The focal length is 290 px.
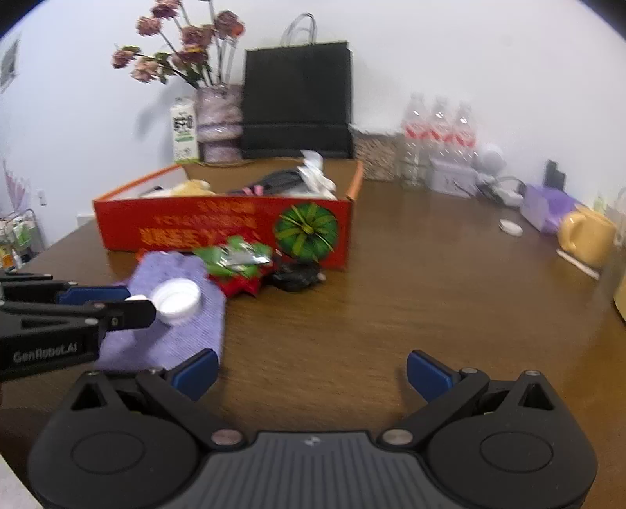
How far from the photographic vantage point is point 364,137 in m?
0.572

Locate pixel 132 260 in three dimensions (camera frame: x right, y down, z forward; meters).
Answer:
(-0.219, -0.027, 0.301)

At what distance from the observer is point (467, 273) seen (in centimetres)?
27.9

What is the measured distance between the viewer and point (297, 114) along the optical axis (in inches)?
22.55

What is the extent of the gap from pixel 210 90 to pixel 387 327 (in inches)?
26.50

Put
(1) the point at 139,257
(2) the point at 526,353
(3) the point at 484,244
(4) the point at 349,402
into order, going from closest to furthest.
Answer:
(4) the point at 349,402 < (2) the point at 526,353 < (1) the point at 139,257 < (3) the point at 484,244

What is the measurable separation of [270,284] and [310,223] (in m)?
0.064

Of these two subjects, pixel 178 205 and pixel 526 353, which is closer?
pixel 526 353

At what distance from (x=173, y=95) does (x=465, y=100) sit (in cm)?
83.2

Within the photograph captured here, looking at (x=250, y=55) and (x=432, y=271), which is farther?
(x=250, y=55)

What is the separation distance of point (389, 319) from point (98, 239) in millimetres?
431

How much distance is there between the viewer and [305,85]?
533 mm

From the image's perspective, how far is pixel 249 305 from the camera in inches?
9.08

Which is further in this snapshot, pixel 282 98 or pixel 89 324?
pixel 282 98

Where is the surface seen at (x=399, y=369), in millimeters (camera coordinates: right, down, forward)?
(55, 56, 177)

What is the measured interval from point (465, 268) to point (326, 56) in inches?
20.72

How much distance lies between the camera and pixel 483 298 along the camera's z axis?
0.790 feet

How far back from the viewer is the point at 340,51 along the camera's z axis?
469 mm

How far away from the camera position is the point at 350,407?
0.503ft

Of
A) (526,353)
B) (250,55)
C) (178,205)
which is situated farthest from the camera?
(250,55)

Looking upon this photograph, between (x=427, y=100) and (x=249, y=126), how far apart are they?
0.434 m

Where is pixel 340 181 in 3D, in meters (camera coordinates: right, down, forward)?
(0.043, -0.161, 0.444)

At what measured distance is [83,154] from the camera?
843mm
